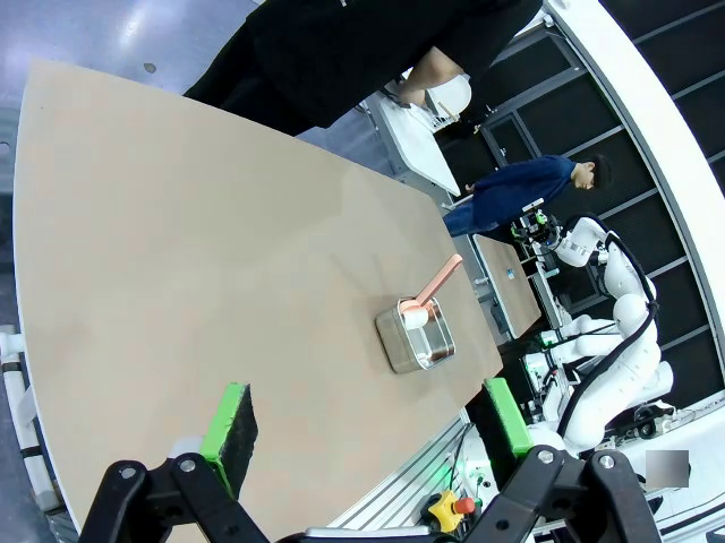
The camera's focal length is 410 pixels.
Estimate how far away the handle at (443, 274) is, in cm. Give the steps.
Real size ≈ 10.8 cm
Edges: (418, 303), (460, 256)
Size in the image = √((460 − 418)² + (303 − 256)²) = 63 px
Depth = focal length × real size / size in the image = 410 × 10.8 / 63 = 70.3 cm
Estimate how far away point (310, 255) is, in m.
0.618
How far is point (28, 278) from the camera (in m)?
0.261
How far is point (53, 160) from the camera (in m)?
0.312
